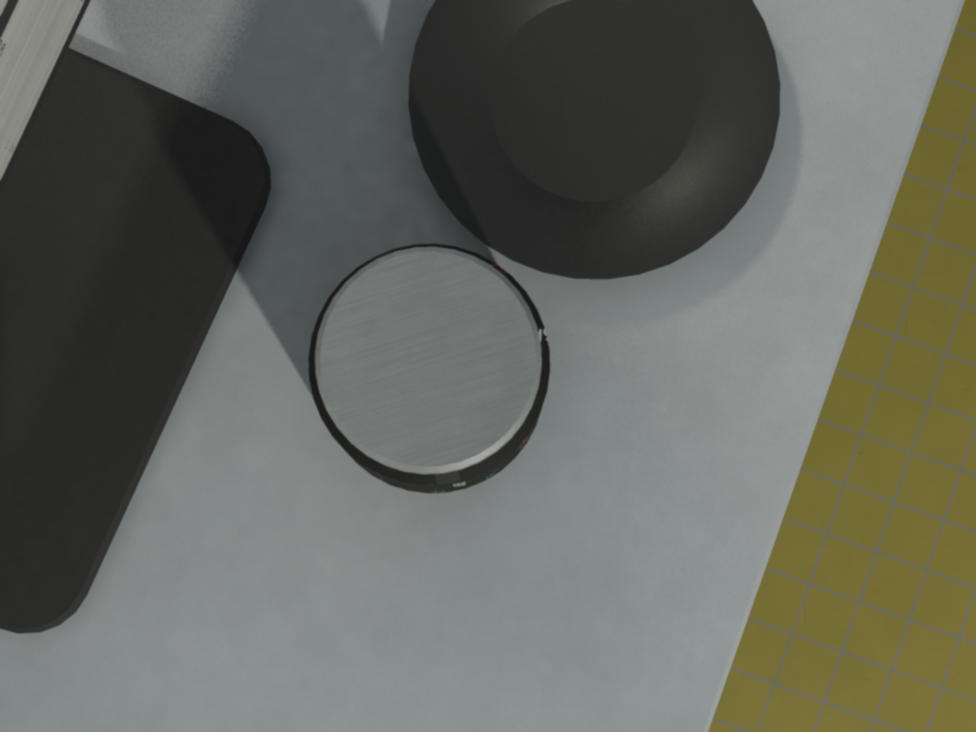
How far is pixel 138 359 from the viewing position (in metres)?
1.068

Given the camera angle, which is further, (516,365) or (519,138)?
(519,138)

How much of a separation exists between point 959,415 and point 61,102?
3.080 feet

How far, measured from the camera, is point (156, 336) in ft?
3.507

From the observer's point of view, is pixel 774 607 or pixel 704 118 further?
pixel 774 607

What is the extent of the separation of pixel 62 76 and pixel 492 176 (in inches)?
6.91

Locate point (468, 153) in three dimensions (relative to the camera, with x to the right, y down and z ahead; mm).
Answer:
(-8, -84, 1075)

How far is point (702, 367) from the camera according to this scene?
107.8 centimetres

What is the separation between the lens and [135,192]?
107.4 cm

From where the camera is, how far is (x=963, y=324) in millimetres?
1869

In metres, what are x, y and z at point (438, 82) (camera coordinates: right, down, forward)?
(-0.019, -0.112, 1.075)

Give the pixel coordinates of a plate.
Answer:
[594, 125]

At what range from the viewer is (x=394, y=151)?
108.6 cm

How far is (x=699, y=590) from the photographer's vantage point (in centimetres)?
107.1

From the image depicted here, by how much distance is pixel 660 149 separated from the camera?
1.082m

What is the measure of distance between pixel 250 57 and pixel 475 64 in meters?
0.091

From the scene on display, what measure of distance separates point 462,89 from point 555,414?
0.134 meters

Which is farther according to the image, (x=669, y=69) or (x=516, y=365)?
(x=669, y=69)
